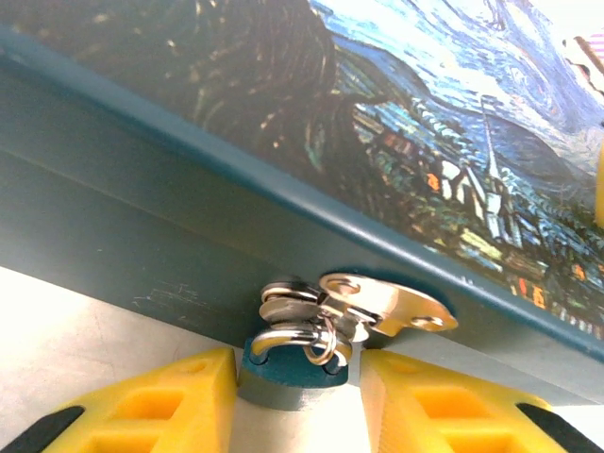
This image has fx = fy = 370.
[request] Depth estimate for the padlock near [286, 377], please. Say it as you would aloud.
[reply] three inches
[request] what is distance of the metal hasp near [389, 305] to the camera
Say it as you would aloud.
[reply] two inches
[request] What distance separates the silver shackle near [279, 338] from the camera? Say it as you would aloud.
[reply] three inches
[request] Let me know the depth of point [165, 404]. Say it as you would aloud.
[reply] three inches
[request] Find the distance between point [460, 367] and the camera. Say it as you would aloud.
[reply] three inches
[request] Which sits in front relative to the camera, point [35, 130] or point [157, 401]?
[reply] point [35, 130]
[request] is point [457, 166] closer than 6 inches to the camera
Answer yes or no.
[reply] yes
